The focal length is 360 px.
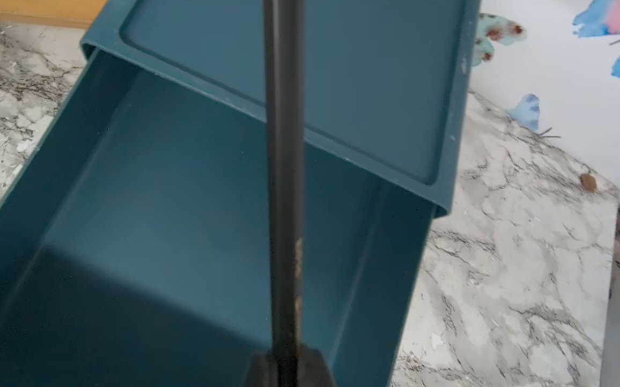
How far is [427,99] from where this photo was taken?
0.195m

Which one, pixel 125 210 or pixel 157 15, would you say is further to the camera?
pixel 125 210

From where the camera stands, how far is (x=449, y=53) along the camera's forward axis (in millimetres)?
208

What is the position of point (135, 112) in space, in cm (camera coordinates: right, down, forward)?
(-10.6, -4.6, 20.7)

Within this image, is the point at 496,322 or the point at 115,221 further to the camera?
the point at 496,322

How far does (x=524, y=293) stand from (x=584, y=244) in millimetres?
127

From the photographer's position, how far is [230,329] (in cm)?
20.7

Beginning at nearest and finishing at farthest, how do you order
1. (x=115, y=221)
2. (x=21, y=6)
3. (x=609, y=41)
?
1. (x=115, y=221)
2. (x=21, y=6)
3. (x=609, y=41)

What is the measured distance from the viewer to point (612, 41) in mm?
412

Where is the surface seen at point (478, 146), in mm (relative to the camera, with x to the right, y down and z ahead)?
(223, -61, 504)

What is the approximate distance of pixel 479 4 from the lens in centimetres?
22.4

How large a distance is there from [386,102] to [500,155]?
0.392 meters

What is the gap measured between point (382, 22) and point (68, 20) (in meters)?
0.266

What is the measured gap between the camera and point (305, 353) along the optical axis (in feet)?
0.310

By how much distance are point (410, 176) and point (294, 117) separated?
0.125 metres

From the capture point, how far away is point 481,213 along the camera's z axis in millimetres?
478

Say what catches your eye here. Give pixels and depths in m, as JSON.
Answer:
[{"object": "pulled-out top drawer", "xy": [149, 239], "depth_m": 0.199}]

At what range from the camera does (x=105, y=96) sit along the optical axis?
0.180 metres
